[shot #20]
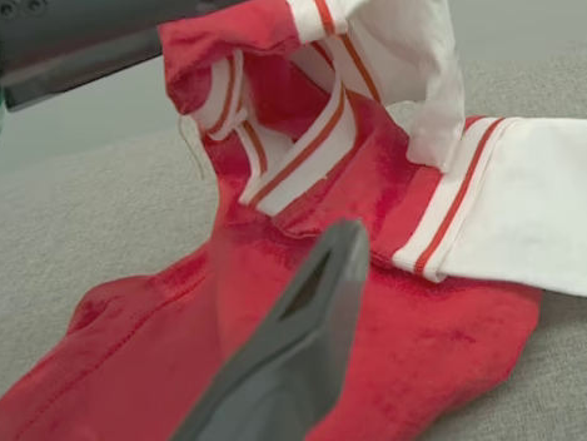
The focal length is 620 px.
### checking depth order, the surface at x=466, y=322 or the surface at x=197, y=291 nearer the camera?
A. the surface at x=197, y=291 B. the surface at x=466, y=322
B

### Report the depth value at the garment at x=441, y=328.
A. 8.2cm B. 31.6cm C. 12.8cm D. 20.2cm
D

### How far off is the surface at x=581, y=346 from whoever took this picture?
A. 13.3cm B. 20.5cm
B

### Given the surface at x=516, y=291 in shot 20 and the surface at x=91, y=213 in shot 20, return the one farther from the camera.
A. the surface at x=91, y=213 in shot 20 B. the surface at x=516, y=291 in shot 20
A

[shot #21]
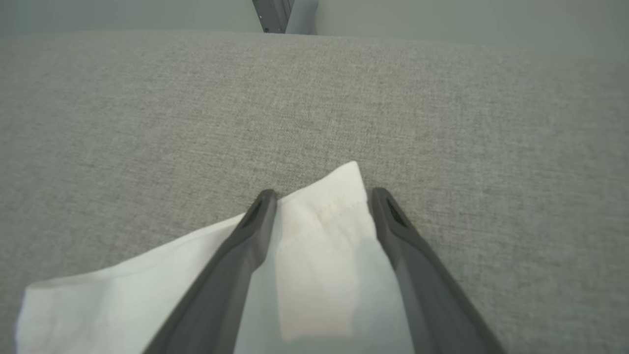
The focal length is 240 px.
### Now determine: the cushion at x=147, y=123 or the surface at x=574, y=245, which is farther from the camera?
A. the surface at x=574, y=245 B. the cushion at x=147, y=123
B

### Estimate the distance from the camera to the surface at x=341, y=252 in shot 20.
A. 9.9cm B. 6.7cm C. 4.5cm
A

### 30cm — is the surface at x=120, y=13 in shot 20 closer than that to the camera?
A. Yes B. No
A

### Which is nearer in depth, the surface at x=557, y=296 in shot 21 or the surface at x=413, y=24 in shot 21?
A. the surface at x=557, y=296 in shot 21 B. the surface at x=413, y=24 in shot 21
A

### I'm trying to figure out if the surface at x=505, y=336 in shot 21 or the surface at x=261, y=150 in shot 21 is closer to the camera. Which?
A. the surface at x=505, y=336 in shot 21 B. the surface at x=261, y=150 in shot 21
A

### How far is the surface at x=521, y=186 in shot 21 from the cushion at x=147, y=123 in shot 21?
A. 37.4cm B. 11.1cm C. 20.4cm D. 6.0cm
C

